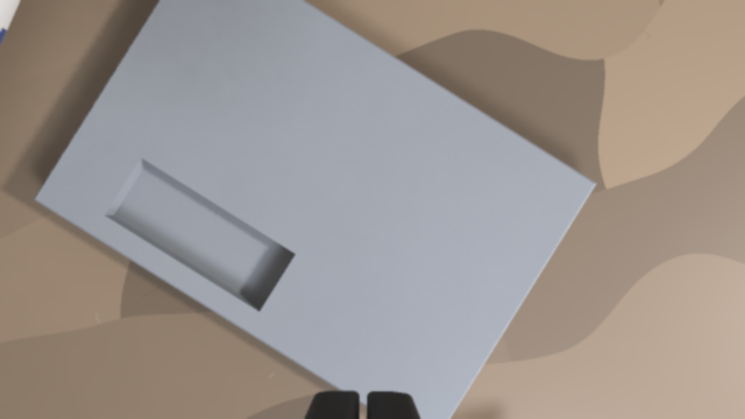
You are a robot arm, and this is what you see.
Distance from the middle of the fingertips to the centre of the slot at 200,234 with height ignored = 4.3 cm
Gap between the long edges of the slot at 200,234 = 1.6 cm
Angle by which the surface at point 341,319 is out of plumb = 90 degrees
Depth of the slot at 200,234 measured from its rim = 0.5 cm
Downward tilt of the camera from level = 89 degrees
